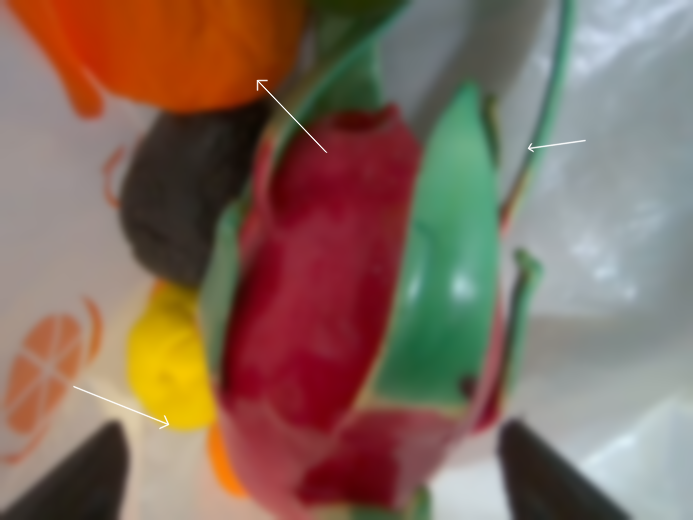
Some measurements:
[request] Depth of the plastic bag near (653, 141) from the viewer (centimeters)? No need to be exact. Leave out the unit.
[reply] 12
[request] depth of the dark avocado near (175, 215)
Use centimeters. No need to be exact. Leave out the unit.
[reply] 13
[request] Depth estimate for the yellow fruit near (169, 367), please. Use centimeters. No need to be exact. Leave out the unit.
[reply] 16
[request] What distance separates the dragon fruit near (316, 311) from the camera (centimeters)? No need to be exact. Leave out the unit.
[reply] 8
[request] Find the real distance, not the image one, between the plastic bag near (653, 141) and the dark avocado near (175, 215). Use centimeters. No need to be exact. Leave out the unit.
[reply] 16
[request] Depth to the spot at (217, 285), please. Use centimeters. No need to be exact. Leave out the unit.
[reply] 9
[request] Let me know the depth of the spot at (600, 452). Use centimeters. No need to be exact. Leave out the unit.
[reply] 18
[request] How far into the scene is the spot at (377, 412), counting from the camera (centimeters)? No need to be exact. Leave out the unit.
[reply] 7
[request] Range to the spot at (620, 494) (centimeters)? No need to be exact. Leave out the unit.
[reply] 19
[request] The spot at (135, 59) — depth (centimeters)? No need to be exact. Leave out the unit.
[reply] 9
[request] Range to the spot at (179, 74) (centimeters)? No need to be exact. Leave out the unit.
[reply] 9
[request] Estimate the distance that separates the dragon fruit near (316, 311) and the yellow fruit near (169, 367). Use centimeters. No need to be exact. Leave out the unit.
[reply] 11
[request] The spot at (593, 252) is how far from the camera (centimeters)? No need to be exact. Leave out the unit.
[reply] 14
